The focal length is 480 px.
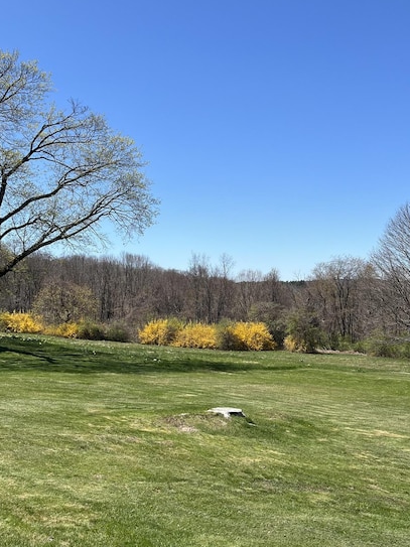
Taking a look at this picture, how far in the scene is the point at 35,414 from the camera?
31.4 ft

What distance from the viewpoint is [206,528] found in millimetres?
4923

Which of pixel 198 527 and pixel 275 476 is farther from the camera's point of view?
pixel 275 476

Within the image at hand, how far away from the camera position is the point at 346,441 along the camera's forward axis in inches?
395

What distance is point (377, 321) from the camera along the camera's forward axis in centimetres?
3629

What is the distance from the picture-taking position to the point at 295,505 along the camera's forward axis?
20.0ft

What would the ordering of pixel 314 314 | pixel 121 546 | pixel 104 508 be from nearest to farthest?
1. pixel 121 546
2. pixel 104 508
3. pixel 314 314

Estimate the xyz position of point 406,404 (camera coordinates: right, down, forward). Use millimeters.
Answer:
(6964, 4547, 16034)

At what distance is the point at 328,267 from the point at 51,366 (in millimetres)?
41582

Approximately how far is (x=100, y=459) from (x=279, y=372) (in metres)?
17.4

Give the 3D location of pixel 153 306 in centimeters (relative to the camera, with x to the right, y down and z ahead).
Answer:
(-609, 415, 5951)

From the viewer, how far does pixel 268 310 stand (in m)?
40.6

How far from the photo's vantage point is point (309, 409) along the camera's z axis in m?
13.4

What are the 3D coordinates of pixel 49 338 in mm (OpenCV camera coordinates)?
(-9244, 4006, 30066)

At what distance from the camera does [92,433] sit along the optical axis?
830cm

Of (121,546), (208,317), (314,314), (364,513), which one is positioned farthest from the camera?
(208,317)

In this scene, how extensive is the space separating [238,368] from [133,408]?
1392cm

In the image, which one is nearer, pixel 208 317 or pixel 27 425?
pixel 27 425

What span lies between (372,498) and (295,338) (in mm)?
31747

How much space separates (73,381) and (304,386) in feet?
29.6

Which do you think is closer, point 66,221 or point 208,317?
point 66,221

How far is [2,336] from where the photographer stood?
86.8ft

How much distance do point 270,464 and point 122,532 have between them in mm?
3798
